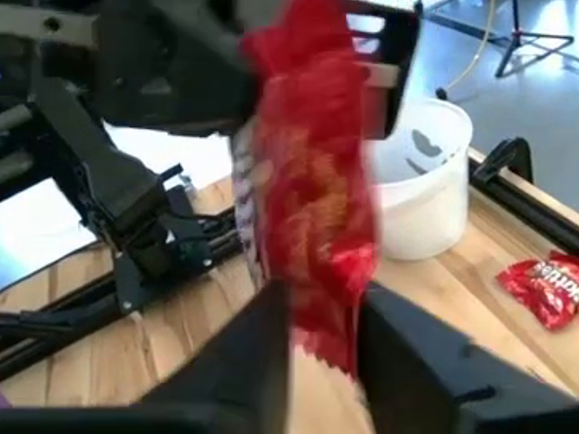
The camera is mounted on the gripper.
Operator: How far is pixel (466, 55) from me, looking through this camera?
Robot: roughly 102.4 in
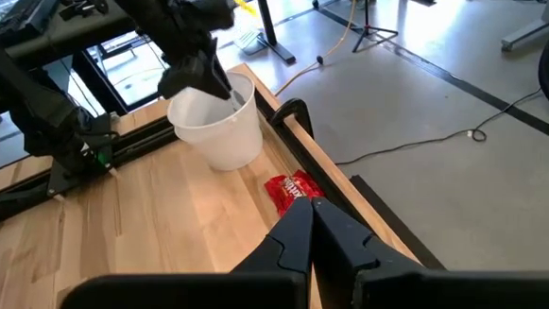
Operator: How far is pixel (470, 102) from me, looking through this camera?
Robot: roughly 66.8 in
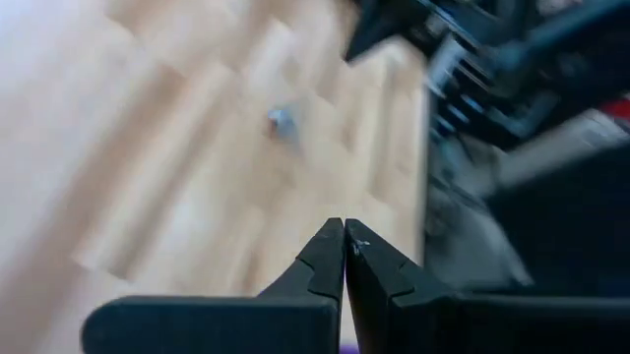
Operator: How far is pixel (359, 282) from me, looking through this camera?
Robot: roughly 3.1 in
